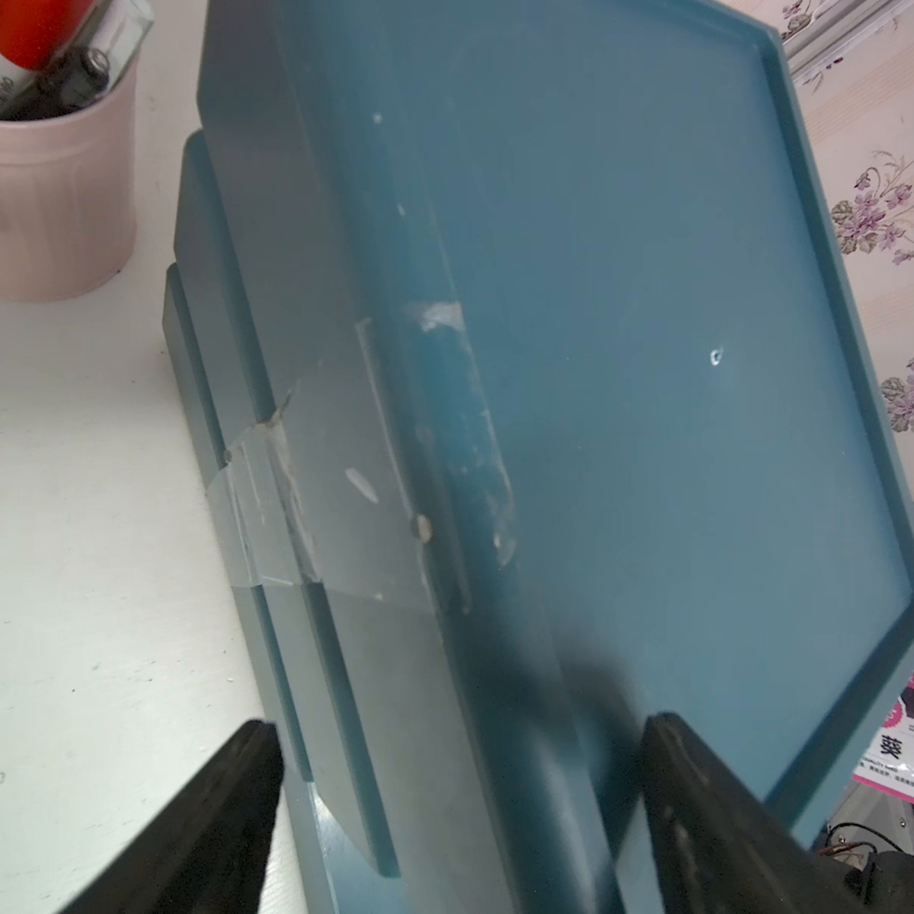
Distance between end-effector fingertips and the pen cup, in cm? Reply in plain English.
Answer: Close to 21.8 centimetres.
